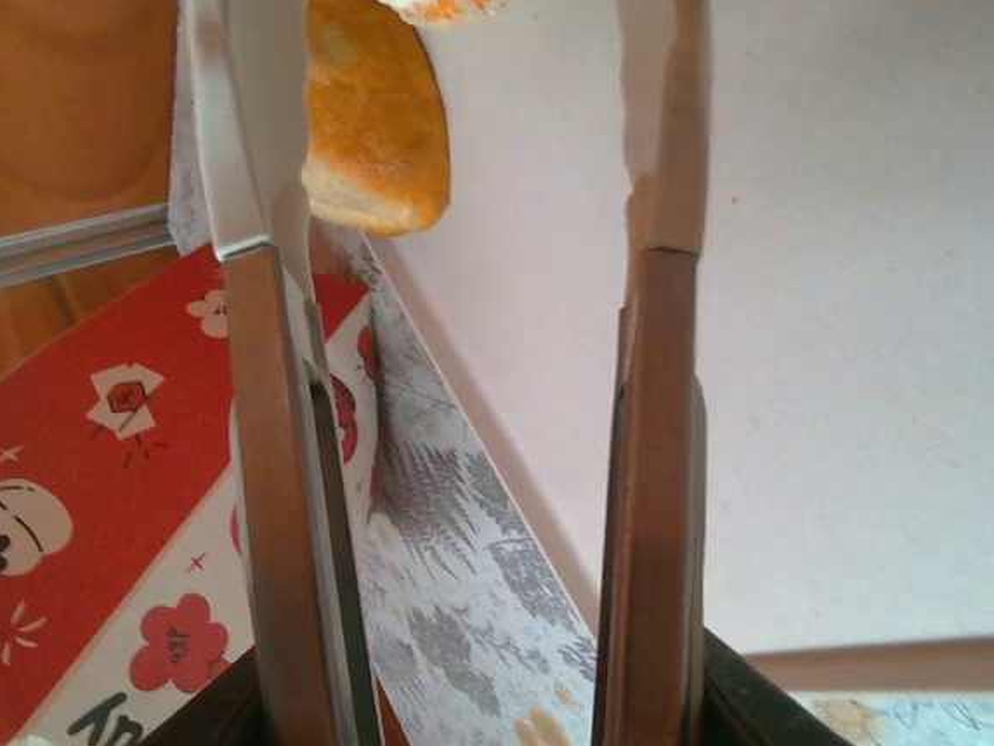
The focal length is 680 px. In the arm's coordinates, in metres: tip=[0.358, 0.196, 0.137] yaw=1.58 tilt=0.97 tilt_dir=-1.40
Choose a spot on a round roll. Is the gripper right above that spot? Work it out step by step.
Round roll: pixel (373, 118)
Going straight down, the gripper lands at: (920, 380)
Error right in the picture: about -0.190 m
Error up in the picture: about 0.033 m
Picture right, in the arm's axes = (cos(yaw), sin(yaw)) = (cos(1.58), sin(1.58)) = (-0.009, 1.000)
Picture up, in the arm's axes = (-sin(yaw), cos(yaw)) = (-1.000, -0.009)
Move = error right * picture right + error up * picture up = -0.190 * (-0.009, 1.000) + 0.033 * (-1.000, -0.009) = (-0.031, -0.190) m
Target = tip + move = (0.358, 0.196) + (-0.031, -0.190) = (0.327, 0.006) m
Length of the move = sqrt((-0.031)^2 + (-0.190)^2) = 0.193 m
Lined up (within 0.02 m)? 0.193 >= 0.02, so no
